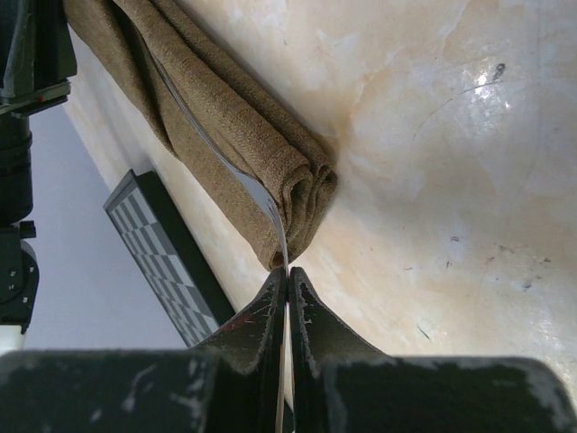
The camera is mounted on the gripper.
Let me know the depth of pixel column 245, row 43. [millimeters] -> 162 mm
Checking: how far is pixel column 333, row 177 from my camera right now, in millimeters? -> 157 mm
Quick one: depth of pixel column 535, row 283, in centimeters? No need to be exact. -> 11 cm
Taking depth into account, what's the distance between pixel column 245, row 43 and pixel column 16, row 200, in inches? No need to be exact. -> 10 in
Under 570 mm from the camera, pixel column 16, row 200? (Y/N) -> Y
